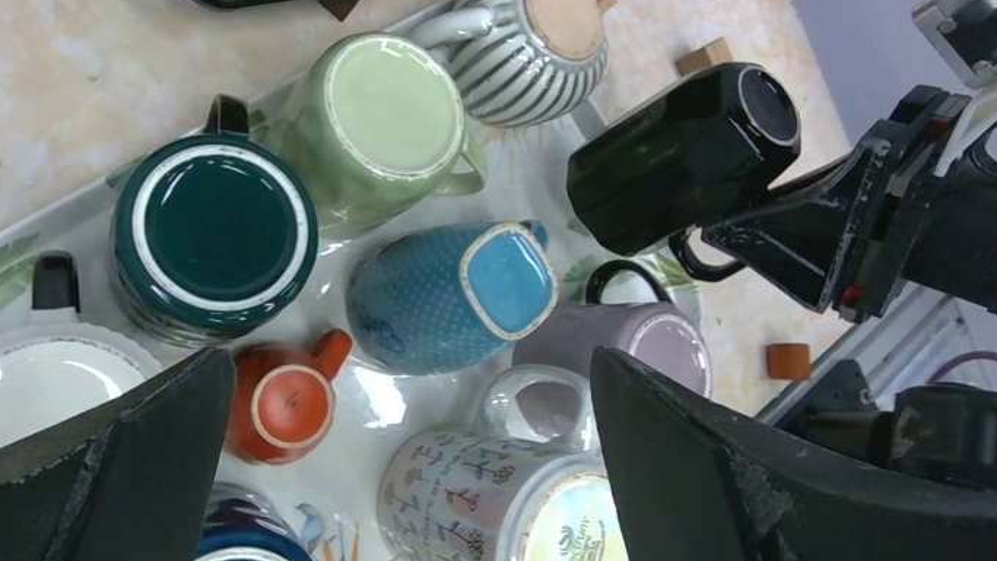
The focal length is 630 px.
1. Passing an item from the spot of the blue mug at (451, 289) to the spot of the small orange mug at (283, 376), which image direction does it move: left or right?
left
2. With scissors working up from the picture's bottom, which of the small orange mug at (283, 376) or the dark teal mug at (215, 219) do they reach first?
the small orange mug
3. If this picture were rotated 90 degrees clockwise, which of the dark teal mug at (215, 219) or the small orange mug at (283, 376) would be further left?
the small orange mug
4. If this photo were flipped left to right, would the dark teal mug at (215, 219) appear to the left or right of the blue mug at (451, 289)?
right
